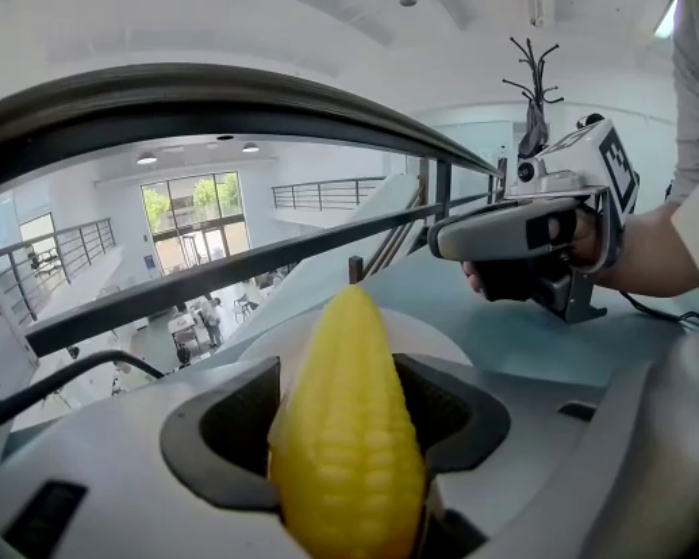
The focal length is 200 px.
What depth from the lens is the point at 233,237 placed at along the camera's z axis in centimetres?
631.1

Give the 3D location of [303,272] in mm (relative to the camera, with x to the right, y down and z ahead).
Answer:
(-481, -67, 2104)

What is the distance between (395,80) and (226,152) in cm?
490.6

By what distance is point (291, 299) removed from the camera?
1991 mm

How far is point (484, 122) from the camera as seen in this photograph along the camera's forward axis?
3391 millimetres

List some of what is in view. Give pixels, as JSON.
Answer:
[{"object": "cob", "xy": [348, 455]}, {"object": "plate", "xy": [442, 344]}]

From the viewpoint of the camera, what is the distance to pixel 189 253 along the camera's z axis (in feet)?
18.331

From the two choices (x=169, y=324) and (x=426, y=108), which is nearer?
(x=426, y=108)

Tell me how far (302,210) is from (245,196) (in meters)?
2.137

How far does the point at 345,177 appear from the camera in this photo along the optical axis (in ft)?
15.236

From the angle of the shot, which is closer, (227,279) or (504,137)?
(227,279)

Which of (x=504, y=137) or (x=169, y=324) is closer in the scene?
(x=504, y=137)

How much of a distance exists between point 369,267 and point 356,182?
2685 millimetres

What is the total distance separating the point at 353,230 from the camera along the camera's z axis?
0.384m

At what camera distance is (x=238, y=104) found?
153 mm

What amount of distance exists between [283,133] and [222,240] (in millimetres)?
7372

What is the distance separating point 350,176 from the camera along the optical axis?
455.1 cm

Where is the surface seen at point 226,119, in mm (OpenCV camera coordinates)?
(-131, -169, 157)
